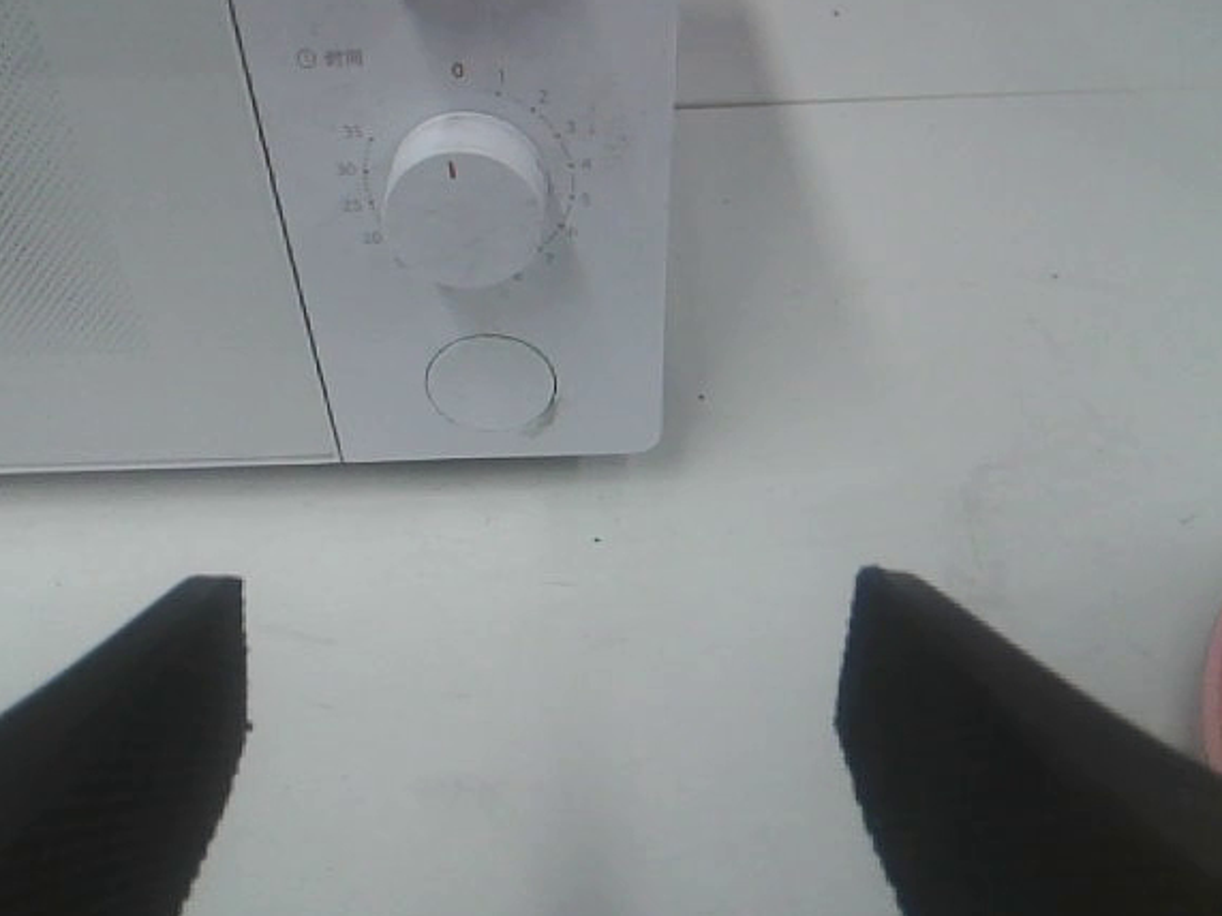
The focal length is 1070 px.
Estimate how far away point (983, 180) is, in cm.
44.8
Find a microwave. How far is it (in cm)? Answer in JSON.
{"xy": [236, 180], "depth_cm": 25.1}
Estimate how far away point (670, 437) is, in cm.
33.7
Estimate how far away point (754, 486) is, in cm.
32.0
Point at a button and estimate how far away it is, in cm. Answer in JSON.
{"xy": [493, 384], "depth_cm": 28.9}
